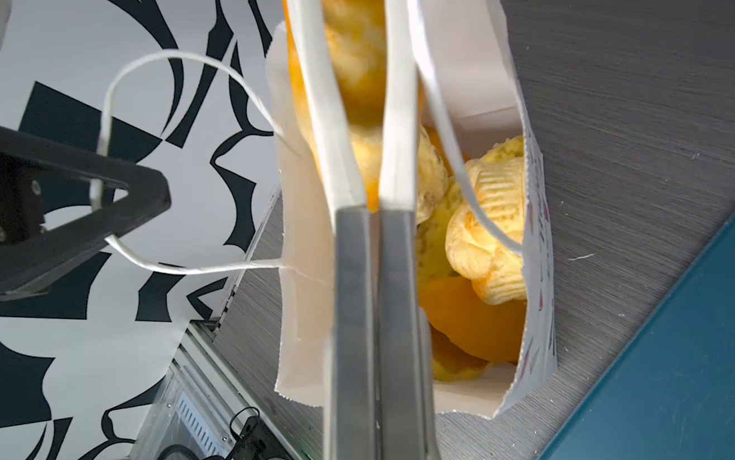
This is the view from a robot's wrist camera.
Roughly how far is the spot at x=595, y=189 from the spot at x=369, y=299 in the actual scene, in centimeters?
37.7 centimeters

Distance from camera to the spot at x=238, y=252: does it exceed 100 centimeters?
no

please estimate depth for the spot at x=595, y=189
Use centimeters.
37.1 centimeters

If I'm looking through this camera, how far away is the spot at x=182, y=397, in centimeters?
64.2 centimeters

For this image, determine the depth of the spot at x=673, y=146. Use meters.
0.345 meters

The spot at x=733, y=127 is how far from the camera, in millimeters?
325 millimeters

